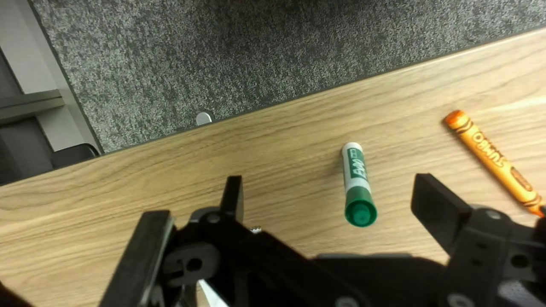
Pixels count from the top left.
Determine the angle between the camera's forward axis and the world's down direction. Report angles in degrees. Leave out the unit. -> 21
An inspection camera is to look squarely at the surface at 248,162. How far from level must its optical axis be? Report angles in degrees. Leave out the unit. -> 90
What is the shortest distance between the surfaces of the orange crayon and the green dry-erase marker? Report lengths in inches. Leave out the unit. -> 2.8
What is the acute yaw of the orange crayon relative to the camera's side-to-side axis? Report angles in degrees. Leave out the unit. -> 45
